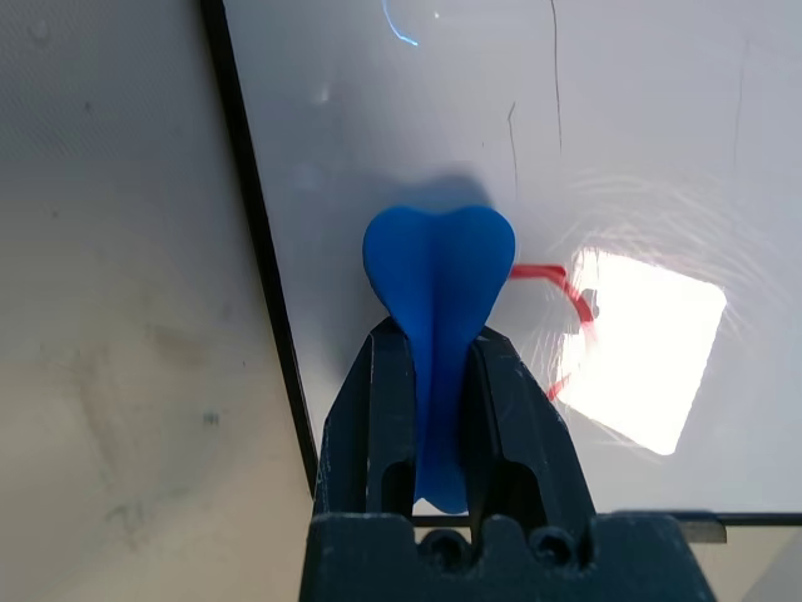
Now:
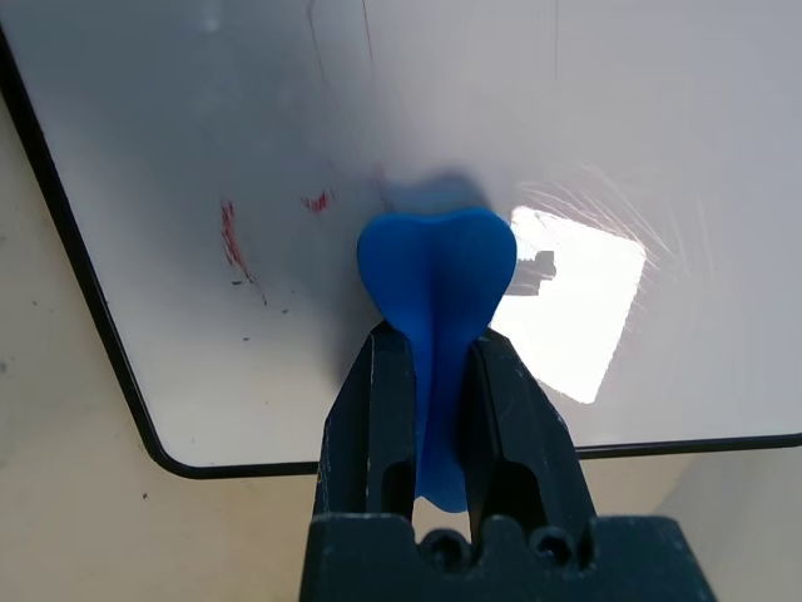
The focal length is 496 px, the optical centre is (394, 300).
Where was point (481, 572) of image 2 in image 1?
on the gripper
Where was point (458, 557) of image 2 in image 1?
on the gripper
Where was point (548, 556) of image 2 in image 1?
on the gripper
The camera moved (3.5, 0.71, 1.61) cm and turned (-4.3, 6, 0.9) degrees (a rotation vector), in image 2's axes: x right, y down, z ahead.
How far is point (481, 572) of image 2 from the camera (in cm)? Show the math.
In image 1: it moves with the camera, so can't triangulate
Depth by eye ~ 5.9 cm
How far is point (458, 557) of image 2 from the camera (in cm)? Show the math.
In image 1: it moves with the camera, so can't triangulate
Depth by eye ~ 6.5 cm
